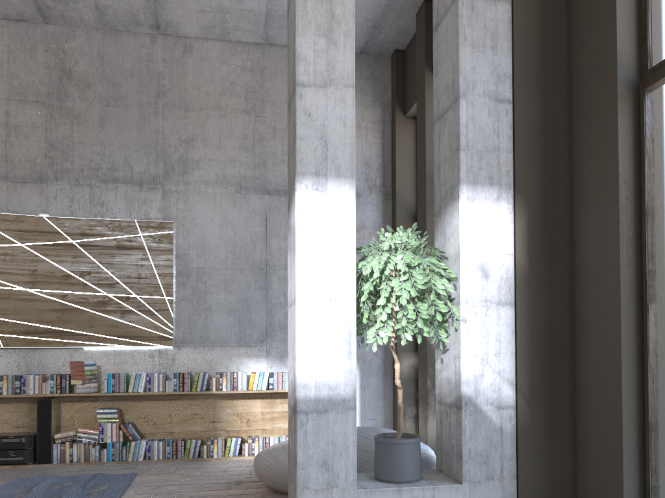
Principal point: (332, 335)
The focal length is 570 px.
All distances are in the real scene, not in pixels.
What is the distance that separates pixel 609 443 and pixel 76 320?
18.5 feet

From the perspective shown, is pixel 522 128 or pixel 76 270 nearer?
pixel 522 128

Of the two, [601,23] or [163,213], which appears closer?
[601,23]

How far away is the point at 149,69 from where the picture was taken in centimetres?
689

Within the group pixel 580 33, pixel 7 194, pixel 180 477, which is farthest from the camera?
pixel 7 194

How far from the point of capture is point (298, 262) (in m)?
3.74

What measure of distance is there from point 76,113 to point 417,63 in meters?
4.03

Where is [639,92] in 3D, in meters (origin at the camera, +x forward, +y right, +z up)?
(3.65, 1.97, 1.56)

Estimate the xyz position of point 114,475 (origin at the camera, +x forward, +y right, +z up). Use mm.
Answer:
(5804, -2221, -1439)

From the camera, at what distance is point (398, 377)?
161 inches

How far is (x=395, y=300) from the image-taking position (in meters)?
4.12

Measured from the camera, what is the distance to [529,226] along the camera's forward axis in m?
4.04

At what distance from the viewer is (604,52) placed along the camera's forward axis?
3.74 m

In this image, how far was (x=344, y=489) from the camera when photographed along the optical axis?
3759 mm

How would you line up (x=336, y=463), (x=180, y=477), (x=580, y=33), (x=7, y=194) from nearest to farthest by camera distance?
(x=336, y=463)
(x=580, y=33)
(x=180, y=477)
(x=7, y=194)

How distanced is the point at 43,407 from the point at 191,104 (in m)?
3.98

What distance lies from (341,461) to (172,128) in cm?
503

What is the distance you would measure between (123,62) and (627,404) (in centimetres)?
659

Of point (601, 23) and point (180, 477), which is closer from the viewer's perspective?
point (601, 23)

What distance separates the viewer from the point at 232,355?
700 cm

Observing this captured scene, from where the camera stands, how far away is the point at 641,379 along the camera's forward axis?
361 cm

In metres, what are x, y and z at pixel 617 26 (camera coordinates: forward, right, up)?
(3.63, 1.82, 1.97)

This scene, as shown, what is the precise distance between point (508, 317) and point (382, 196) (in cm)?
383
